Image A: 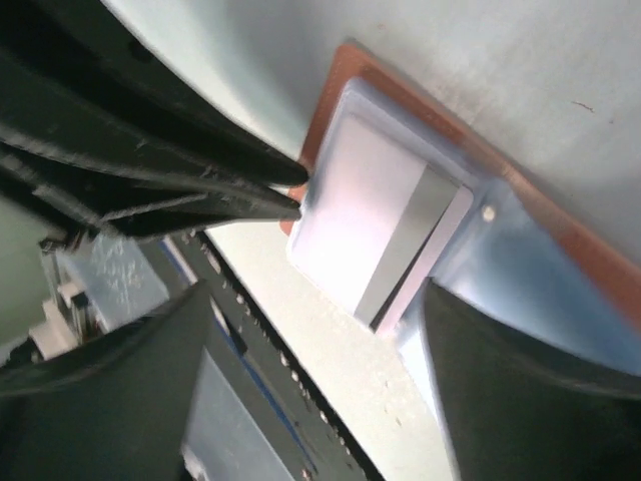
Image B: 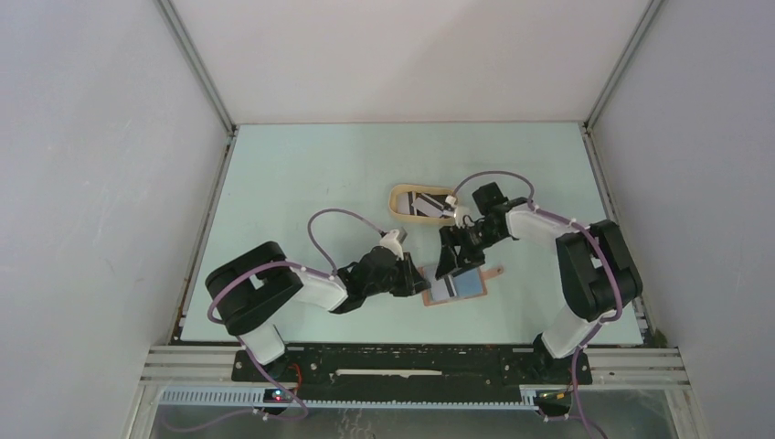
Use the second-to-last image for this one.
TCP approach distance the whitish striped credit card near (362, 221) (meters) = 0.03
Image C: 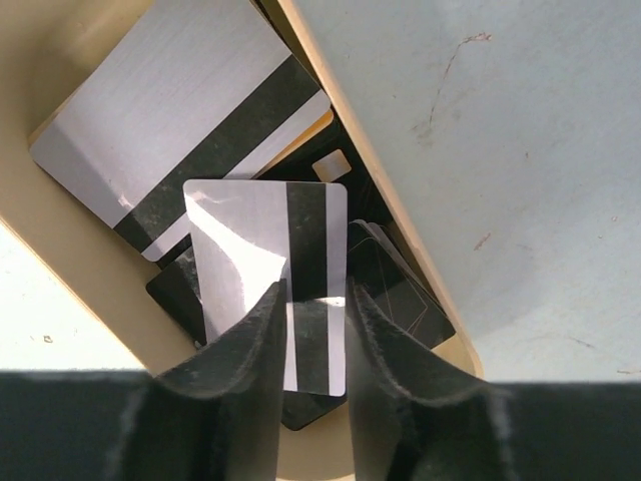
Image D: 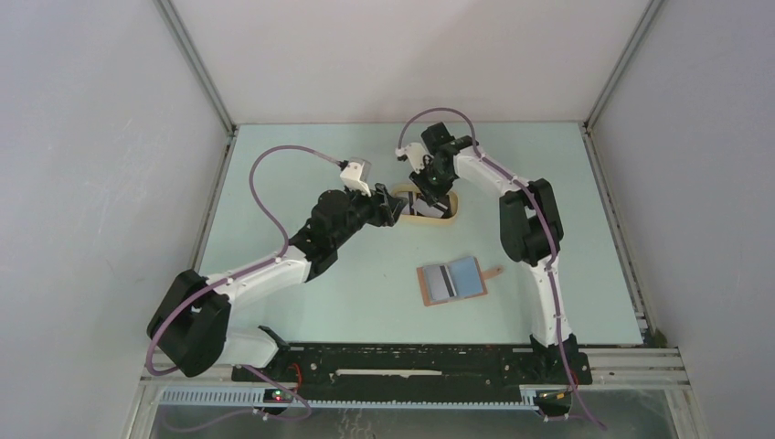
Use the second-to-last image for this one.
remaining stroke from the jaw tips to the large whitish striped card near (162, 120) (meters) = 0.03
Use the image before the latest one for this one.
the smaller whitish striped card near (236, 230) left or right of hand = left
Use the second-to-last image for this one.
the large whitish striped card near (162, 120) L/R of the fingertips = left
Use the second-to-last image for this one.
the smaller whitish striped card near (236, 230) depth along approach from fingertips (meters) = 0.01
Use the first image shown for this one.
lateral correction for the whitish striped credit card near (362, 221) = right
